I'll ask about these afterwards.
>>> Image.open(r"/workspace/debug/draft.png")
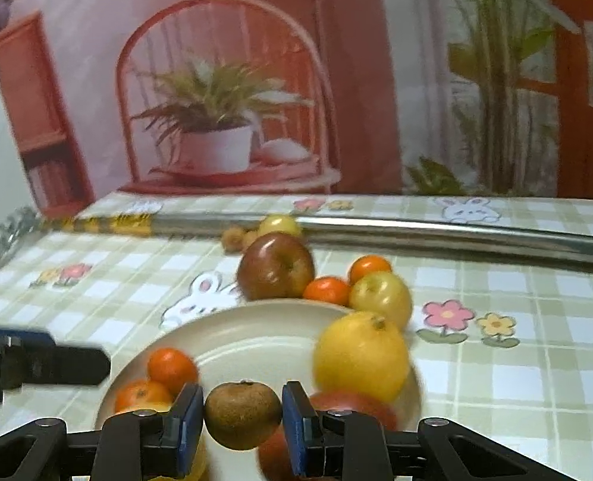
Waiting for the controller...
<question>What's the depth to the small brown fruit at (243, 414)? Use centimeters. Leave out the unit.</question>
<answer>12</answer>
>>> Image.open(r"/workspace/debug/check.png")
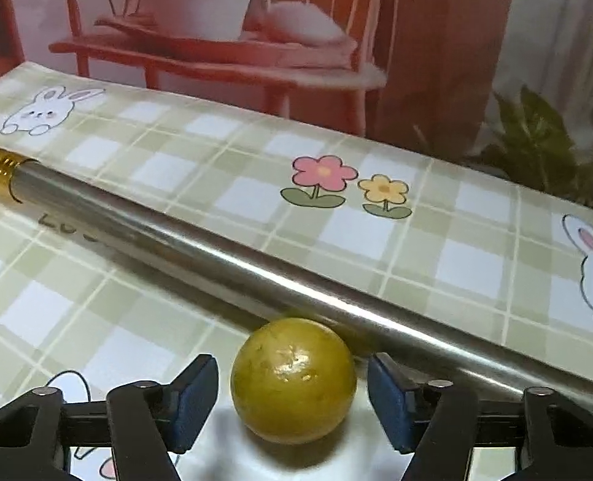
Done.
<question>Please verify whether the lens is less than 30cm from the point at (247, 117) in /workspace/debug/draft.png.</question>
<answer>Nope</answer>
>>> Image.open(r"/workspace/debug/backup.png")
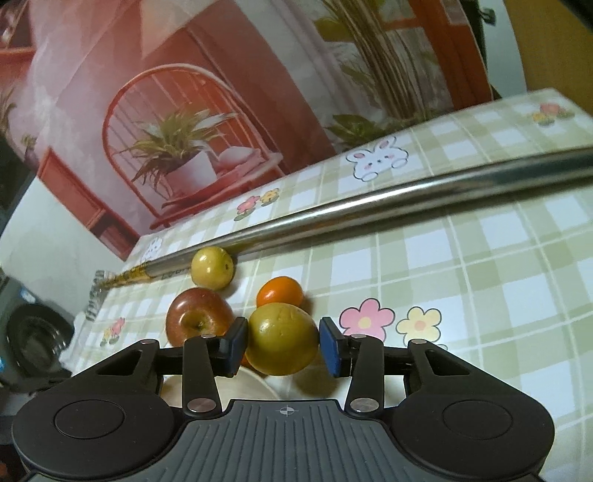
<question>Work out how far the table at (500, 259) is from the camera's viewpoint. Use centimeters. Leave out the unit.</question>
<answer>15</answer>
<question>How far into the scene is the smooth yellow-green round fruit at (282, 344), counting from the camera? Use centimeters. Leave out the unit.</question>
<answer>13</answer>
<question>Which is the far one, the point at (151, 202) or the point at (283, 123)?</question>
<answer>point at (151, 202)</answer>
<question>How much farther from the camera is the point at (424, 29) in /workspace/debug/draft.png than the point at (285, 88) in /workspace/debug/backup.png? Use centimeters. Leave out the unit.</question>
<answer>17</answer>
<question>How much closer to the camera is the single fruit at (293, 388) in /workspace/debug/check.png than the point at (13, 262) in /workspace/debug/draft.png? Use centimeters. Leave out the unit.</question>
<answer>40</answer>
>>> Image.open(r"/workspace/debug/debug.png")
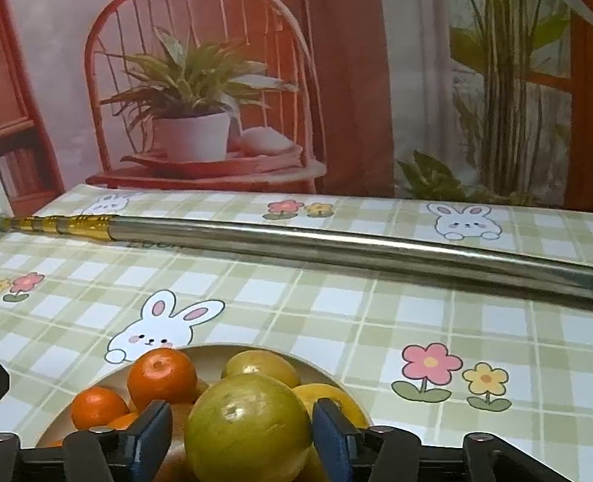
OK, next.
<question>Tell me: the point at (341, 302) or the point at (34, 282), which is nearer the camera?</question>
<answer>point at (341, 302)</answer>
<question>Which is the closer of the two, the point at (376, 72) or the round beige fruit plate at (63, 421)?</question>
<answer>round beige fruit plate at (63, 421)</answer>
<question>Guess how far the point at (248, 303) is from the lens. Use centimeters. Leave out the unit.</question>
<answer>37</answer>
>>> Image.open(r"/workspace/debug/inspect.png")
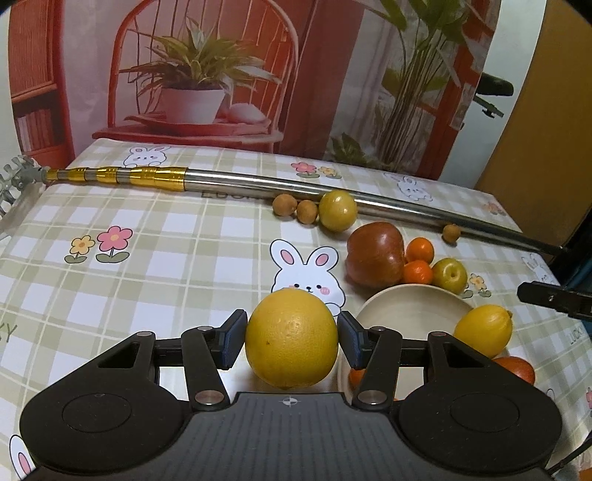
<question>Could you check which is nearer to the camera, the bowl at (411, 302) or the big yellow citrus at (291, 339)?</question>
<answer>big yellow citrus</answer>
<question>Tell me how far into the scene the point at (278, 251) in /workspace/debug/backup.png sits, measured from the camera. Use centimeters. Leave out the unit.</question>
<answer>30</answer>
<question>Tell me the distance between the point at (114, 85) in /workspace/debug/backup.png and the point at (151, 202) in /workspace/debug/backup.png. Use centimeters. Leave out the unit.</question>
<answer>36</answer>
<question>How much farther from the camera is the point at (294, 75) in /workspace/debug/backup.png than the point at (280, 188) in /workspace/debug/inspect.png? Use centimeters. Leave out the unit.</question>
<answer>12</answer>
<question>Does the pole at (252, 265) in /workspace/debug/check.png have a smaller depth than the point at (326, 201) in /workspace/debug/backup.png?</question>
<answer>Yep</answer>
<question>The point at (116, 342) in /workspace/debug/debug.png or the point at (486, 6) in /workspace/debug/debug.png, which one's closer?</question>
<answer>point at (116, 342) in /workspace/debug/debug.png</answer>
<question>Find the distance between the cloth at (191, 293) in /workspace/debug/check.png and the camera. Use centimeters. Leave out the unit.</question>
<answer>23</answer>
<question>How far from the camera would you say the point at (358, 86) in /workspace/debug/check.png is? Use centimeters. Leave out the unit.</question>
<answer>49</answer>
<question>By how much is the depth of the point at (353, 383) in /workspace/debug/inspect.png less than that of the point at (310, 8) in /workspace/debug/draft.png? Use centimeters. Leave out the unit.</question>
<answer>49</answer>
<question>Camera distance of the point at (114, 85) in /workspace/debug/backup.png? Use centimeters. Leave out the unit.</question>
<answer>46</answer>
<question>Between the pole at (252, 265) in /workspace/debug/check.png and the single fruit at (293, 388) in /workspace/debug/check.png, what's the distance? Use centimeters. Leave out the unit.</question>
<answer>7</answer>
